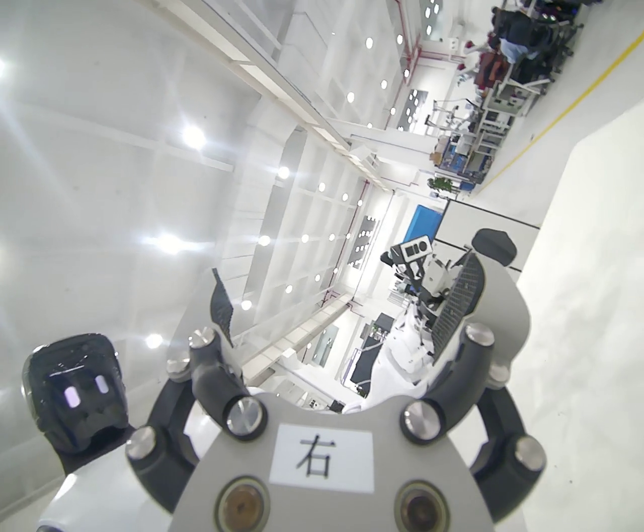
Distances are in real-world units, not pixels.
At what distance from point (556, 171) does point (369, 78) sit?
5.368 m

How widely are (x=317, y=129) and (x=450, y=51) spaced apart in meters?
4.608

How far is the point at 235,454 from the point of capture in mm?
58

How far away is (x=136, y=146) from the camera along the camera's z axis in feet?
9.017

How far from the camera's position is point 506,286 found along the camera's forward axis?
0.095m

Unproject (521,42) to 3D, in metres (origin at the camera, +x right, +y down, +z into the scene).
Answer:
(2.699, -2.806, 3.018)

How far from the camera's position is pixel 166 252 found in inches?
139.72

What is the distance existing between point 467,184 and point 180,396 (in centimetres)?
685.8

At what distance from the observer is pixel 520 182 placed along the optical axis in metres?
3.250

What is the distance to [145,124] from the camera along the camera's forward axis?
2726 mm

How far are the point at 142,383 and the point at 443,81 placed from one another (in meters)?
10.003

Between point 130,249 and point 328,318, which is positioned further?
point 328,318

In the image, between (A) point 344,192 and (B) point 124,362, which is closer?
(B) point 124,362

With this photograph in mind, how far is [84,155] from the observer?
2318mm

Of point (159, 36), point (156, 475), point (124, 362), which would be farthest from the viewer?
point (124, 362)

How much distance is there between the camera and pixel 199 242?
13.036 feet

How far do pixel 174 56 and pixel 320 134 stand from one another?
2.919 meters

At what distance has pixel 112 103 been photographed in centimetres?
237.0

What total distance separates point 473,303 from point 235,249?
4.794 meters

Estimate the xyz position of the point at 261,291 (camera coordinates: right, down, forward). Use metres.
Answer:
(-1.485, 1.040, 5.706)

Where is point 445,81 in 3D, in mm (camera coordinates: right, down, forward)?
(3345, -4588, 6485)

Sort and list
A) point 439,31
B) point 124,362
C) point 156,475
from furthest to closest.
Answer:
point 439,31 → point 124,362 → point 156,475

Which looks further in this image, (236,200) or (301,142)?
(301,142)
